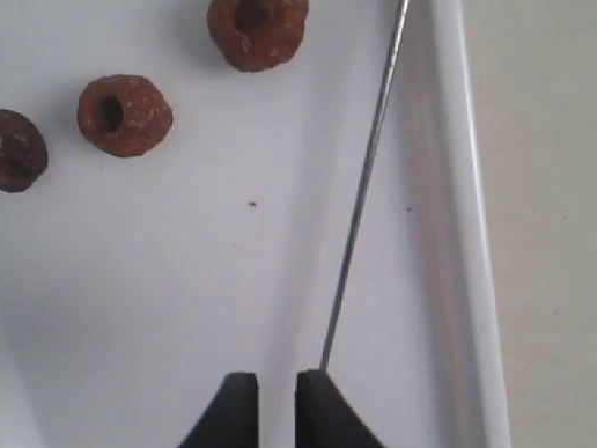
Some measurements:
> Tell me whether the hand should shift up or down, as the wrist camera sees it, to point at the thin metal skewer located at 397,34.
Up.
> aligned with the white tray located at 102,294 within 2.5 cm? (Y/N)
N.
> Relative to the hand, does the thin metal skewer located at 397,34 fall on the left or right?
Right.
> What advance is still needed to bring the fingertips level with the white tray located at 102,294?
About 8.4 cm.
